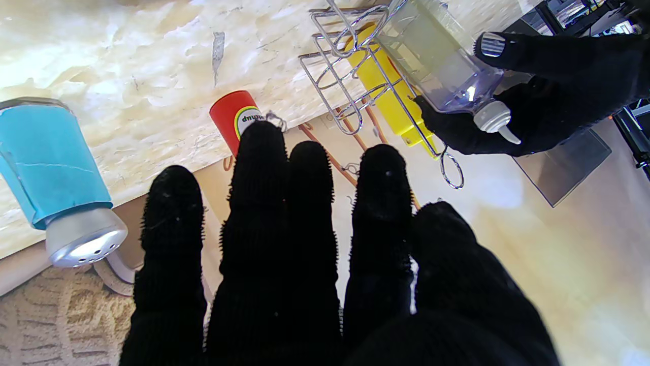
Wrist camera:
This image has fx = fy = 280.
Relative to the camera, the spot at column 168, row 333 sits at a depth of 8.7 cm.
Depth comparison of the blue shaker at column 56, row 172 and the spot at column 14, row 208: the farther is the spot at column 14, row 208.
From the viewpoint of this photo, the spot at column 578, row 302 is 58.1 cm away.
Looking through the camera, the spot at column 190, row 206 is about 9.4 cm away.
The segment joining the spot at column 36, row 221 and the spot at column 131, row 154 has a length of 14.6 cm.
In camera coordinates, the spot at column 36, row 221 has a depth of 14.1 cm.
